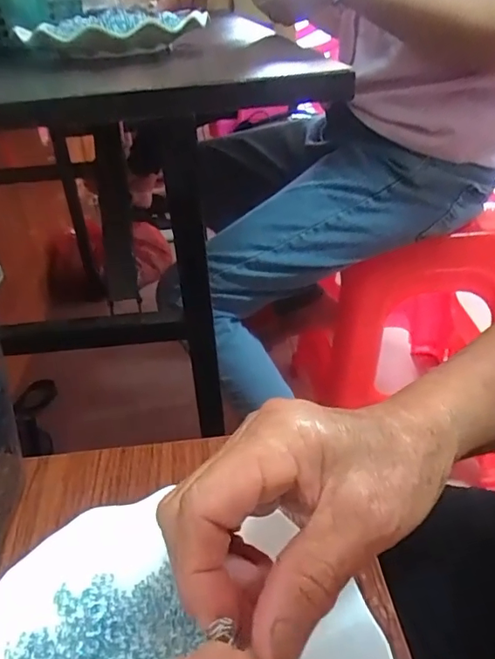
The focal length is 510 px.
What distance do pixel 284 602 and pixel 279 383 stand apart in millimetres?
653

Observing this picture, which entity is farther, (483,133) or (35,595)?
(483,133)

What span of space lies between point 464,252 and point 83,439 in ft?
2.79

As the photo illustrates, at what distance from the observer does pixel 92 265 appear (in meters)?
1.55

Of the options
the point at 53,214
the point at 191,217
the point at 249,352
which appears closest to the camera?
the point at 249,352

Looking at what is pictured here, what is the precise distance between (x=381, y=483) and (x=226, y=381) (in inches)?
23.75

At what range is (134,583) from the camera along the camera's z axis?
264 mm

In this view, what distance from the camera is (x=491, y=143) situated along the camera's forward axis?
2.089ft

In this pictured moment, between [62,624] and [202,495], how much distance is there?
132 mm

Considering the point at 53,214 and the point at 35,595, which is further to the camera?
the point at 53,214

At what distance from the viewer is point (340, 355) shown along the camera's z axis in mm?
808

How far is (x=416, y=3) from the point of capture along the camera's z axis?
51.6 cm

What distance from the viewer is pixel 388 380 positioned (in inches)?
50.02

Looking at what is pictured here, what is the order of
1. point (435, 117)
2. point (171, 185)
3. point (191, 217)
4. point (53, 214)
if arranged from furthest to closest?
point (53, 214) → point (191, 217) → point (171, 185) → point (435, 117)

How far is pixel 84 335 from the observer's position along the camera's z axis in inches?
20.95

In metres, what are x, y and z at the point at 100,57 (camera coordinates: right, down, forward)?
(-0.139, -0.259, 0.475)

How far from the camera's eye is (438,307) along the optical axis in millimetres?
1119

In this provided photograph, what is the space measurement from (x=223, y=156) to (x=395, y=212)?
0.38m

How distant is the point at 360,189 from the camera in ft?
2.17

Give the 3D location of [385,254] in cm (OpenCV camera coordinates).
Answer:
(19.2, -10.4, 71.2)

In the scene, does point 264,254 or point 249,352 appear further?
point 249,352

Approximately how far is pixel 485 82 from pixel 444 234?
191 millimetres

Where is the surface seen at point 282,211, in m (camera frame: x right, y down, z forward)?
(0.047, -0.161, 0.692)
